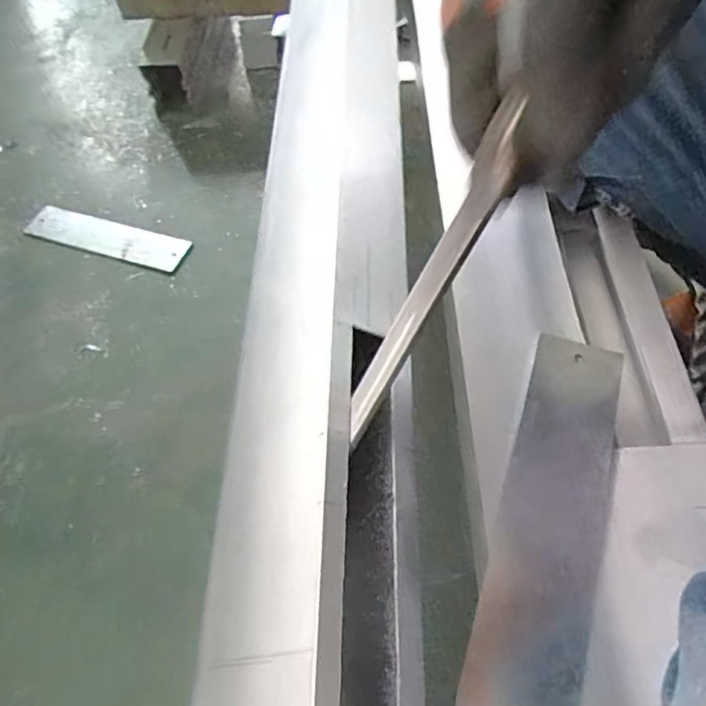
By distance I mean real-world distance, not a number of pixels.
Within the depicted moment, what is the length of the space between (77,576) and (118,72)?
0.875 meters

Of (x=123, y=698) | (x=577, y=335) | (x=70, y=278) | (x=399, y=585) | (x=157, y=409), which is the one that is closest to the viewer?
(x=399, y=585)

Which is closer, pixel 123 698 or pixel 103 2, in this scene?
pixel 123 698

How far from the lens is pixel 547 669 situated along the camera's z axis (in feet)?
0.962

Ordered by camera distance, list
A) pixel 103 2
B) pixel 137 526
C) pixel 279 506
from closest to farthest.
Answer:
pixel 279 506
pixel 137 526
pixel 103 2

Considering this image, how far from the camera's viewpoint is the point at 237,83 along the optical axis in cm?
96.7

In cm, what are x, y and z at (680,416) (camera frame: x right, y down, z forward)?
(21.3, 4.1, 36.5)

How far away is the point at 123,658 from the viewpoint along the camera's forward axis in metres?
0.510

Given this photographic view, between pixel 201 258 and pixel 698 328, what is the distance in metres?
0.608

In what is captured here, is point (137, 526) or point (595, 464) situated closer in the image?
point (595, 464)

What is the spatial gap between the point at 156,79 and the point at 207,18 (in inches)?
5.84

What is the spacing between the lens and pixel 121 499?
1.915 feet

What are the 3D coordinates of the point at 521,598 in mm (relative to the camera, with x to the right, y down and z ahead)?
(95, 138, 315)

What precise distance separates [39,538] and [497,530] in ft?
1.527

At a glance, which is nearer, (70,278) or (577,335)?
(577,335)

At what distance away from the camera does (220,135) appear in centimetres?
89.2

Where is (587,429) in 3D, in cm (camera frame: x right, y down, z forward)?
(15.0, 4.9, 35.7)

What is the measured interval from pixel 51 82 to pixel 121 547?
866mm

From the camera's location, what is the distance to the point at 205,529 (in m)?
0.556

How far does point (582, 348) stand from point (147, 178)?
705 mm

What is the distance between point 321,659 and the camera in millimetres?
210

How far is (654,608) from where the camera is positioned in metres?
0.300

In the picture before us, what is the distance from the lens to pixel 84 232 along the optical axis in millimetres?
780
